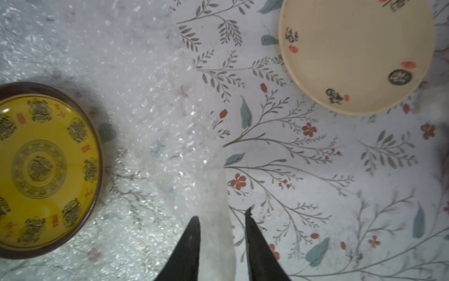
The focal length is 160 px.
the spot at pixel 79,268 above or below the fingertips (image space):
below
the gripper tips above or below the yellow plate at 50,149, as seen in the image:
below
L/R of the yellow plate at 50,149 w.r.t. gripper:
left
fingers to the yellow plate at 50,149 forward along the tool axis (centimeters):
7.9
